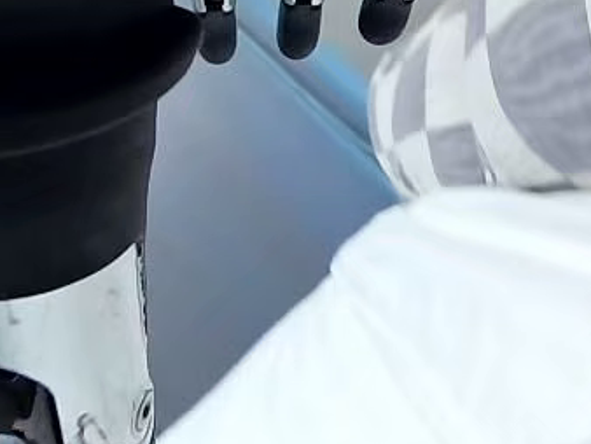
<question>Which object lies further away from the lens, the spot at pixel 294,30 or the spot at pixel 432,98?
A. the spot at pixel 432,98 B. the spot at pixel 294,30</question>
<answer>A</answer>
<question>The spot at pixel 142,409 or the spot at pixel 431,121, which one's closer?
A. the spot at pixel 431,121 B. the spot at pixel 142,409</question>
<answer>B</answer>
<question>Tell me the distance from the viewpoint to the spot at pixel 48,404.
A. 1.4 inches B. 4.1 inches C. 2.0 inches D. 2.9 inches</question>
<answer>D</answer>
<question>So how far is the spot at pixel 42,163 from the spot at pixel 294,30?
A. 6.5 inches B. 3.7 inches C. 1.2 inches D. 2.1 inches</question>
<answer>A</answer>
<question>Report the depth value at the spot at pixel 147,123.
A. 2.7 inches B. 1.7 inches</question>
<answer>A</answer>
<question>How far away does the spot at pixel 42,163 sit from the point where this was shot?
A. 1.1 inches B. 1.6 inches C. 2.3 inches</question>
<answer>C</answer>
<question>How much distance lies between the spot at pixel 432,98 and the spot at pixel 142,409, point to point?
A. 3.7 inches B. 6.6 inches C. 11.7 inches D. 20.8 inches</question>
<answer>D</answer>
